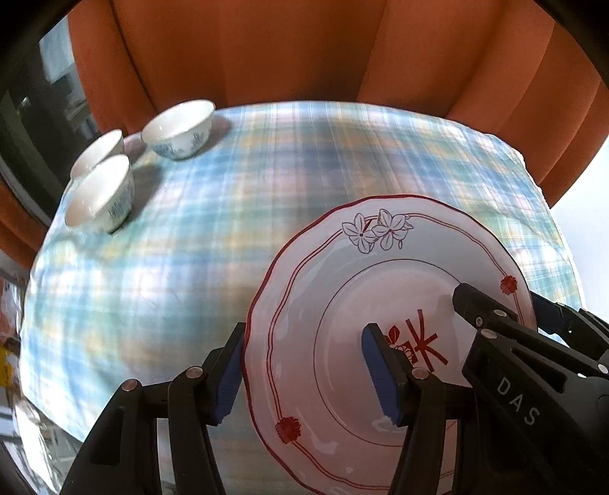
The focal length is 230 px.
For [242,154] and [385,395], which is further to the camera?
[242,154]

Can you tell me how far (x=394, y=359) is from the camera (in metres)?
0.081

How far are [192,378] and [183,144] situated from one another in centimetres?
31.5

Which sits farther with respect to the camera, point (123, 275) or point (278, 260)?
point (123, 275)

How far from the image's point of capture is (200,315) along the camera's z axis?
212 mm

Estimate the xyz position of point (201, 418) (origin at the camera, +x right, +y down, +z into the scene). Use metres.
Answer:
(-0.031, 0.046, 0.054)

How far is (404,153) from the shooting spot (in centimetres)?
33.7

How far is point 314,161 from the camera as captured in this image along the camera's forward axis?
0.312m

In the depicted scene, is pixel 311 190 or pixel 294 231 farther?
pixel 311 190

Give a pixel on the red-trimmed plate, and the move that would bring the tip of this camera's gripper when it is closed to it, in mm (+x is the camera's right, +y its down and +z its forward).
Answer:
(342, 289), offset (20, -22, -4)

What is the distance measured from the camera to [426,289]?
0.424 feet

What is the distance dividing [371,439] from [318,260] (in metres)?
0.099

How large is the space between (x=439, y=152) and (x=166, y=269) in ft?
1.561

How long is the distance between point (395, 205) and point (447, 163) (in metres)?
0.323

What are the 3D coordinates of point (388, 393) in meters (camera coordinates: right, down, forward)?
(0.029, 0.045, 0.071)

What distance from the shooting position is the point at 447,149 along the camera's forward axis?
1.172ft

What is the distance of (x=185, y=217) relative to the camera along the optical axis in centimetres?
26.2

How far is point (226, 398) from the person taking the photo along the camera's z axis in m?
0.072
